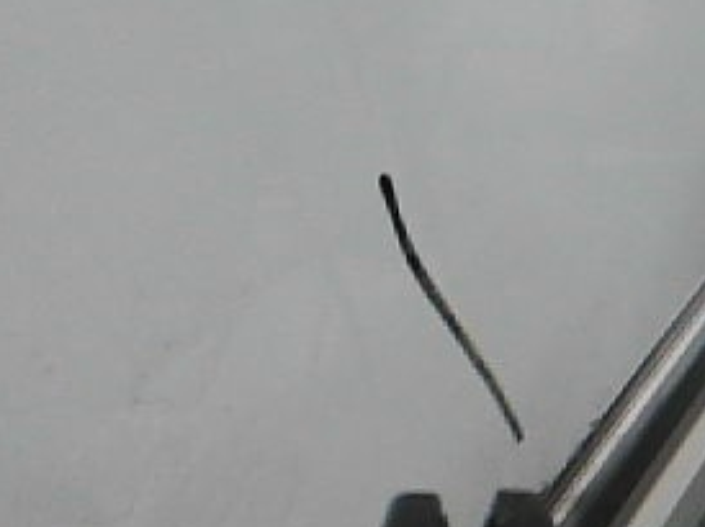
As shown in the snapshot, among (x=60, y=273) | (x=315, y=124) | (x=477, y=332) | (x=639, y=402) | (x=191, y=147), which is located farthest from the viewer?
(x=639, y=402)

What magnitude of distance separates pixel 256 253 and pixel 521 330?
113 millimetres

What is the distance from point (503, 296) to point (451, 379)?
1.31 inches

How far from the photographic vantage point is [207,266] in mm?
313

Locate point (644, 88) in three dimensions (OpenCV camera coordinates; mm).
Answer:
(104, -62, 442)

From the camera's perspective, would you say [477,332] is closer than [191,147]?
No

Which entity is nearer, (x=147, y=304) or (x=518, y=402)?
(x=147, y=304)

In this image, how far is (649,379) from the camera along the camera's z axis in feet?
1.48

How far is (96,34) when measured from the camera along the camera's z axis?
28.8 cm

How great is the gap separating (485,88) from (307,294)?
92 mm

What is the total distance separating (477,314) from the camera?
0.39 m

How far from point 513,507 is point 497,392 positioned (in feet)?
0.95

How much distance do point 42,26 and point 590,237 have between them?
0.21m

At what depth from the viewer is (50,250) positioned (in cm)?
28.3

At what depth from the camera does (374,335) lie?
354mm

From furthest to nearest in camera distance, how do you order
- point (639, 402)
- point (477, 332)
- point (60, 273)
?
point (639, 402), point (477, 332), point (60, 273)

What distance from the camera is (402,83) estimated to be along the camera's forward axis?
1.168ft

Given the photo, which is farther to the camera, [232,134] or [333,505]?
[333,505]

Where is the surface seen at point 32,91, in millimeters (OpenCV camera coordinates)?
(-68, -37, 278)

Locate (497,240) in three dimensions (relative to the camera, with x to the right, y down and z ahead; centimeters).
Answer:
(4.5, -0.7, 39.0)

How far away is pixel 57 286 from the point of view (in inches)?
11.23

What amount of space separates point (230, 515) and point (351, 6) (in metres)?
0.14

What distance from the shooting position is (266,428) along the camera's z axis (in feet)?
1.08
